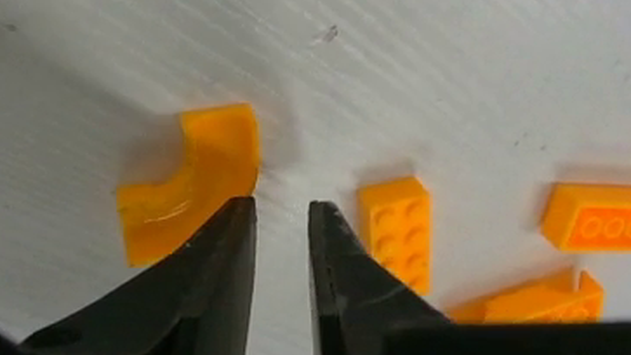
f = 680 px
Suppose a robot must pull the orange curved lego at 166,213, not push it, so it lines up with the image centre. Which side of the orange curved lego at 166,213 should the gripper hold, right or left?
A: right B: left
A

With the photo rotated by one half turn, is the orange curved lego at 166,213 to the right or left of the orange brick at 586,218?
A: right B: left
A

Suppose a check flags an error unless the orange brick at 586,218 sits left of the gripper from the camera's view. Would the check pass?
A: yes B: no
B

